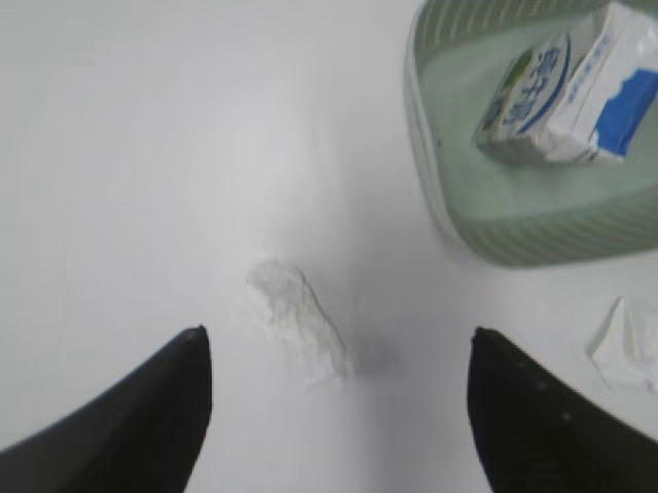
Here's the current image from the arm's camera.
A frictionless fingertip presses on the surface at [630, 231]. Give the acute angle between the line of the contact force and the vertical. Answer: 79 degrees
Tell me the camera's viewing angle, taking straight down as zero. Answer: 6 degrees
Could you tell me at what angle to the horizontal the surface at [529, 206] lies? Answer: 4 degrees
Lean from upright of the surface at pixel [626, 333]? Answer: 71 degrees
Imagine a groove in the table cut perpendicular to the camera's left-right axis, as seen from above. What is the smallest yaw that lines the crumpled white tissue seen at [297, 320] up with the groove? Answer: 31 degrees
